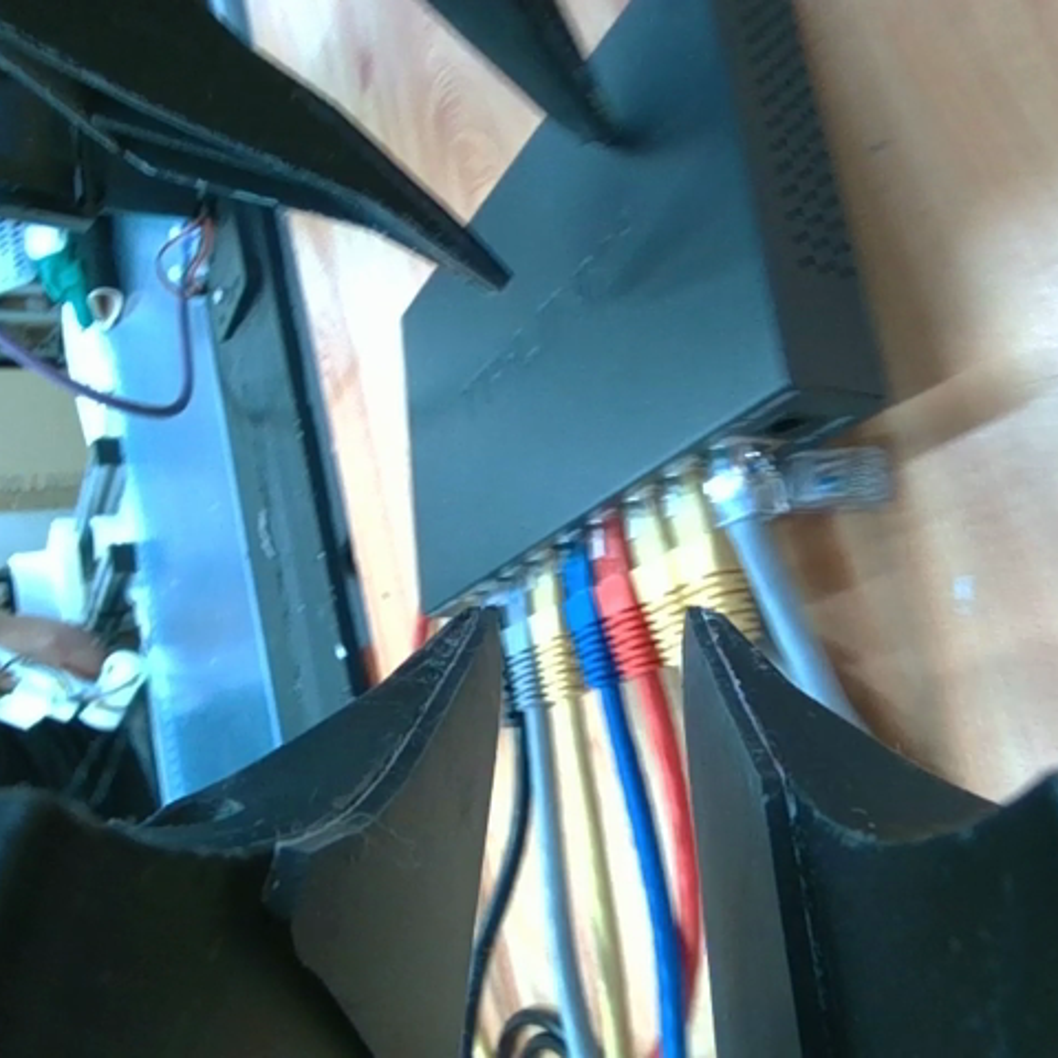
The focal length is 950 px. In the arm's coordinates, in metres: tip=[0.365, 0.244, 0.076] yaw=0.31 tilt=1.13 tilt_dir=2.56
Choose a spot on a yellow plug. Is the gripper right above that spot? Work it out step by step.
Yellow plug: at (702, 560)
Where the gripper would land: (791, 600)
Error right in the image ≈ -0.018 m
Error up in the image ≈ 0.006 m
Image right, in the arm's axes = (cos(yaw), sin(yaw)) = (cos(0.31), sin(0.31)) = (0.952, 0.305)
Image up, in the arm's axes = (-sin(yaw), cos(yaw)) = (-0.305, 0.952)
Move = error right × image right + error up × image up = -0.018 × (0.952, 0.305) + 0.006 × (-0.305, 0.952) = (-0.019, 0.000) m
Goal = tip + move = (0.365, 0.244) + (-0.019, 0.000) = (0.346, 0.244) m
Length of the move = √((-0.019)² + 0.000²) = 0.019 m
Lined up (within 0.02 m)? 0.019 < 0.02, so yes
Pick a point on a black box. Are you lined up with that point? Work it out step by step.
Black box: at (677, 331)
Where the gripper would land: (791, 600)
Error right in the image ≈ -0.022 m
Error up in the image ≈ 0.050 m
Image right, in the arm's axes = (cos(yaw), sin(yaw)) = (cos(0.31), sin(0.31)) = (0.952, 0.305)
Image up, in the arm's axes = (-sin(yaw), cos(yaw)) = (-0.305, 0.952)
Move = error right × image right + error up × image up = -0.022 × (0.952, 0.305) + 0.050 × (-0.305, 0.952) = (-0.036, 0.041) m
Goal = tip + move = (0.365, 0.244) + (-0.036, 0.041) = (0.329, 0.285) m
Length of the move = √((-0.036)² + 0.041²) = 0.055 m
Lined up (within 0.02 m)? 0.055 ≥ 0.02, so no
